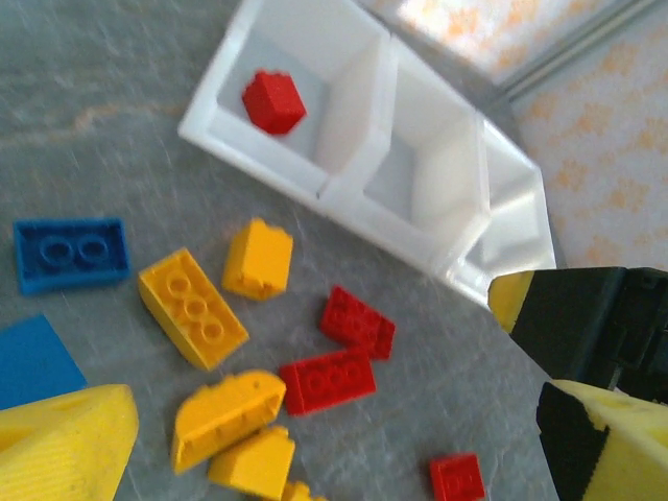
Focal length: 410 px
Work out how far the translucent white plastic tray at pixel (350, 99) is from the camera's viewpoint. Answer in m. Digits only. 0.350
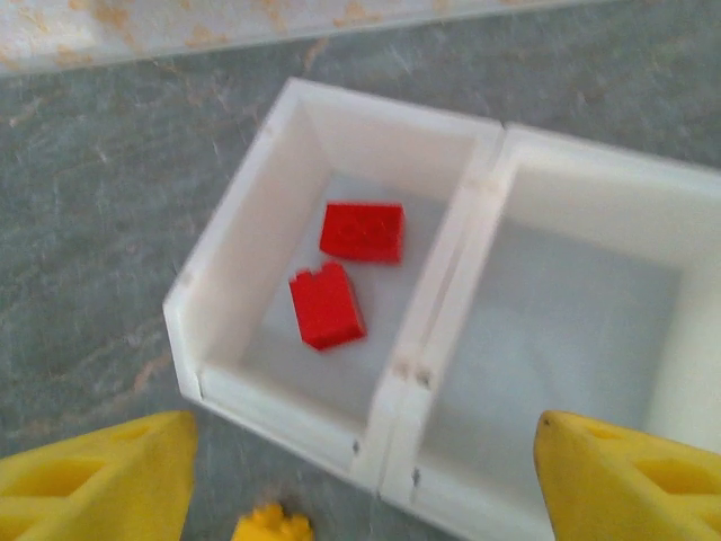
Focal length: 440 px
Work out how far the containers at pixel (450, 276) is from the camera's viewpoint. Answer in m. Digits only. 0.187
